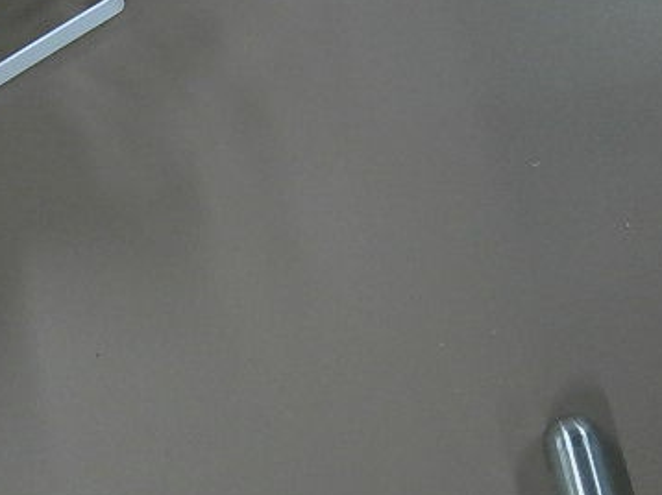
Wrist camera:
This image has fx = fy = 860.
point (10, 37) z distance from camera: 39.7 centimeters.
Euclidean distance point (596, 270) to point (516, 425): 7.8 centimeters.
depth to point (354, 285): 37.8 centimeters.
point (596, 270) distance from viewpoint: 38.2 centimeters.
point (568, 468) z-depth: 35.4 centimeters.
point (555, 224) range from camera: 38.6 centimeters.
